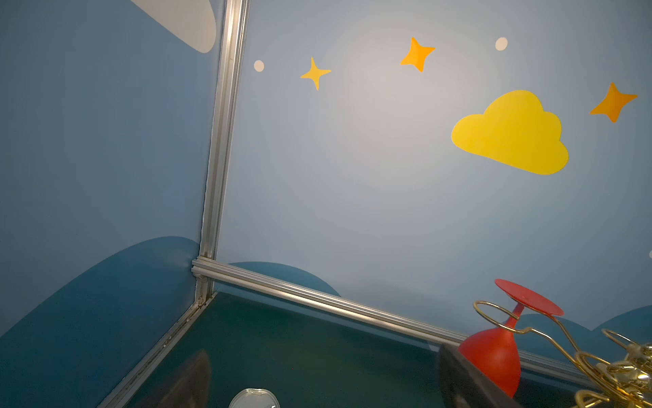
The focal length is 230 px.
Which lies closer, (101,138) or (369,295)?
(101,138)

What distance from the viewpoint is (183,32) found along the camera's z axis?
0.36m

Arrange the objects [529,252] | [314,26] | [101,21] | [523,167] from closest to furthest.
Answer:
[101,21]
[314,26]
[523,167]
[529,252]

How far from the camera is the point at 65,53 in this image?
0.23 metres

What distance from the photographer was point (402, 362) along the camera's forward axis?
545mm

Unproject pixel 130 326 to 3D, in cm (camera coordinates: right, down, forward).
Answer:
(-33.4, 16.2, 40.0)

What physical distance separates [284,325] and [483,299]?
20.01 inches

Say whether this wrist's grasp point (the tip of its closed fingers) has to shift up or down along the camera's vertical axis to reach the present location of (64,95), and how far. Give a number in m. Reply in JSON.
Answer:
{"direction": "up", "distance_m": 0.178}

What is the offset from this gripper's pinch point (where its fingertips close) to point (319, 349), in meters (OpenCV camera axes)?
(-0.004, 0.202, 0.416)

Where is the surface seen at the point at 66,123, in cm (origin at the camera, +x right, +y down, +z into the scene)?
(-27.1, -10.4, 24.4)

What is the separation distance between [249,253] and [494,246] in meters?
0.60

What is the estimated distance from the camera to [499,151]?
0.49 meters

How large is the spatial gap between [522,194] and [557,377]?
45.4 cm

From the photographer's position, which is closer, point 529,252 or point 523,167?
point 523,167

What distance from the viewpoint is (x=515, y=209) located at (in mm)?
519

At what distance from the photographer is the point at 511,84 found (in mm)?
449

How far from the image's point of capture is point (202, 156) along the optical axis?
1.626ft

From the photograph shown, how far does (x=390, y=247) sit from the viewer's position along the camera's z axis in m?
0.56

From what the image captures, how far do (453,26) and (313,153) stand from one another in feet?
1.12

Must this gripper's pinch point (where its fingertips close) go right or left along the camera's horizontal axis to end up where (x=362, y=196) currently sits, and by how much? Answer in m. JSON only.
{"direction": "right", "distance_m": 0.097}

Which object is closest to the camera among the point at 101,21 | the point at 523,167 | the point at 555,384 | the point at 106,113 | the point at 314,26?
the point at 101,21

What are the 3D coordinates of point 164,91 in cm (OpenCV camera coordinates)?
(-24.5, -19.7, 35.8)

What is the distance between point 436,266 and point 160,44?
66.3cm

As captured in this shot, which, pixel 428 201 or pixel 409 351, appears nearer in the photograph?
pixel 428 201

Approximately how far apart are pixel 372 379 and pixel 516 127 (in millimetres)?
570

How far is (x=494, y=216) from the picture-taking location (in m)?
0.53

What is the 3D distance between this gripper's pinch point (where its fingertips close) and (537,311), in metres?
0.34
